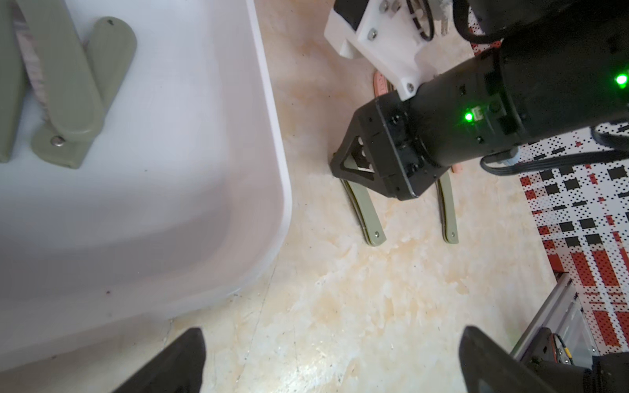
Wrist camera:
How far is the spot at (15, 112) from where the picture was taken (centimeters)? about 14.8 centimeters
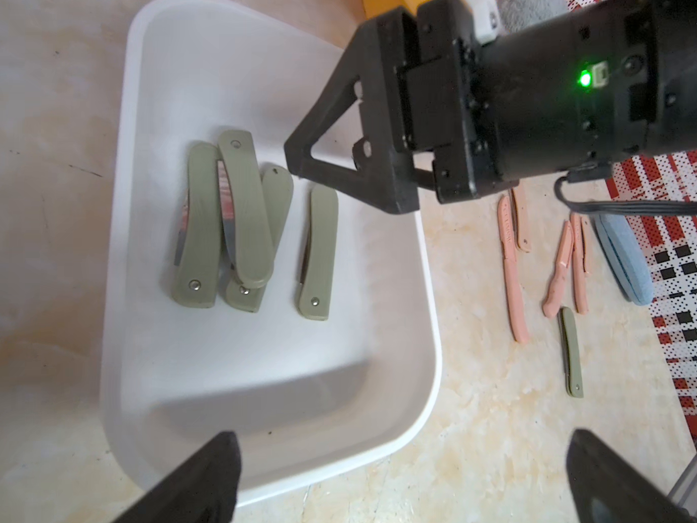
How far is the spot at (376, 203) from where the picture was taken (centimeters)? about 13.9 centimeters
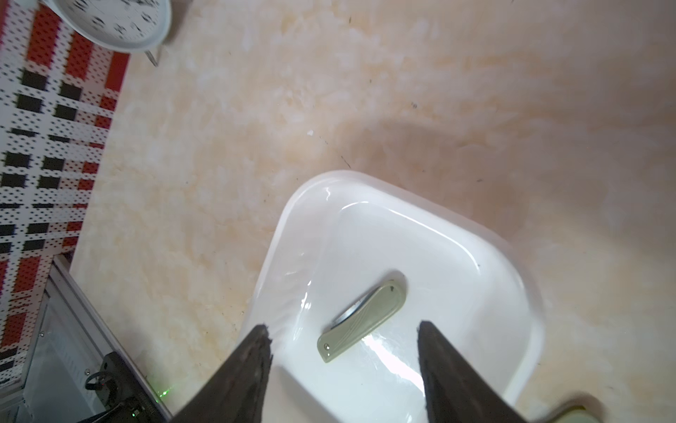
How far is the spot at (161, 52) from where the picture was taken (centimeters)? about 32.0 centimeters
